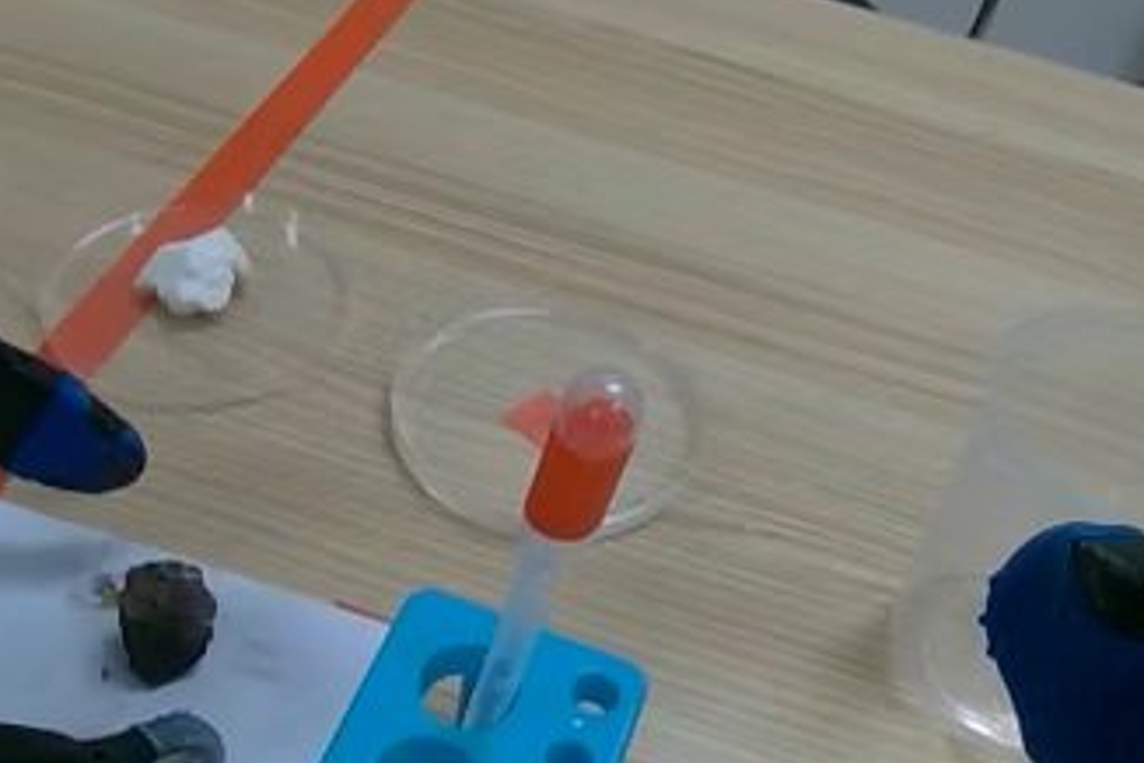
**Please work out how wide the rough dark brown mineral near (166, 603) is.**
0.022 m

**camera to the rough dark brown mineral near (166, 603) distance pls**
0.324 m

